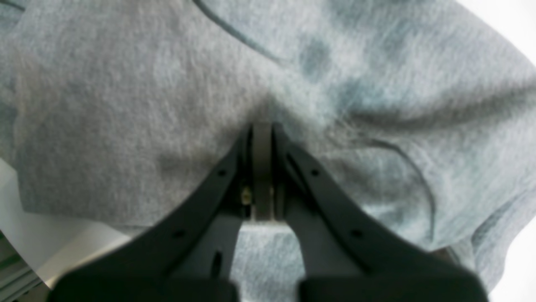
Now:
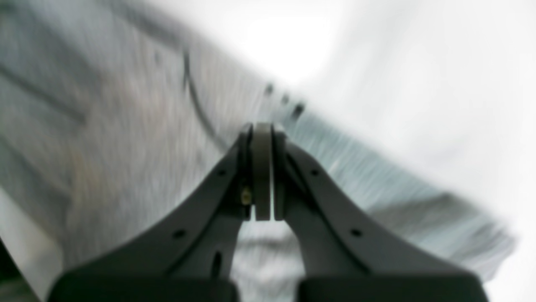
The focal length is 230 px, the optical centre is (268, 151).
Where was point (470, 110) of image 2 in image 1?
out of view
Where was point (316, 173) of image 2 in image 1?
on the gripper
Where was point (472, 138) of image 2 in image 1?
out of view
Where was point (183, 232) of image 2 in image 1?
on the gripper
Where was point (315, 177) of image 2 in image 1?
on the gripper
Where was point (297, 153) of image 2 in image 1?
on the gripper
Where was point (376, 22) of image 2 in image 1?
out of view
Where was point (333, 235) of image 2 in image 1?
on the gripper
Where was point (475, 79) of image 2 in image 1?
out of view
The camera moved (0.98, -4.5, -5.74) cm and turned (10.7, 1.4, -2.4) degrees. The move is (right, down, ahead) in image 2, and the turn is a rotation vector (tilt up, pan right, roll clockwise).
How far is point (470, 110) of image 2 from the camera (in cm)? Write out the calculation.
Match in image 1: out of view, so can't triangulate
Depth ≈ 17.9 cm
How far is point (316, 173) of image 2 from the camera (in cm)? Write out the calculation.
Match in image 1: it moves with the camera, so can't triangulate
Depth ≈ 8.4 cm
